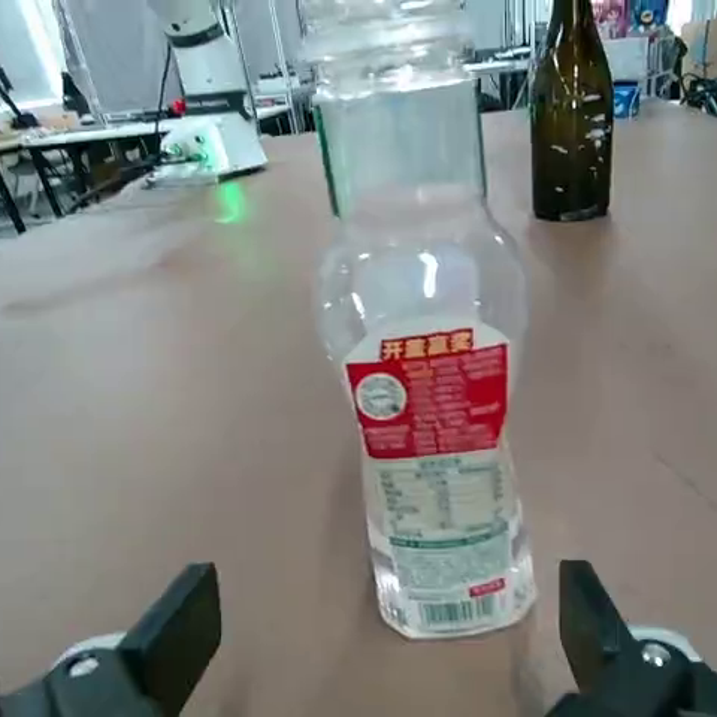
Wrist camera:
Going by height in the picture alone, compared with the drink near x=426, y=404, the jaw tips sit lower.
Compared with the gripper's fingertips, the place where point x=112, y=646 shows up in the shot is lower.
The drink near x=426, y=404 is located 4.5 cm from the end effector's fingertips.
